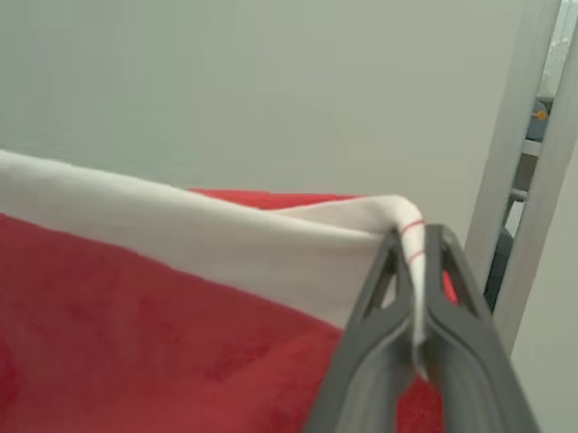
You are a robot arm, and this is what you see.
Could you estimate how far the surface at x=291, y=7 is from the camera? No need to be exact. Answer in a sentence. The camera is 0.46 m from the surface at x=291, y=7.
what depth is the surface at x=326, y=143 at
No need to be exact. Answer in a sentence. It's about 0.48 m away.
Of the two, the surface at x=11, y=88 and the surface at x=206, y=42, which one is farther back? Answer in a sentence. The surface at x=11, y=88 lies farther out.
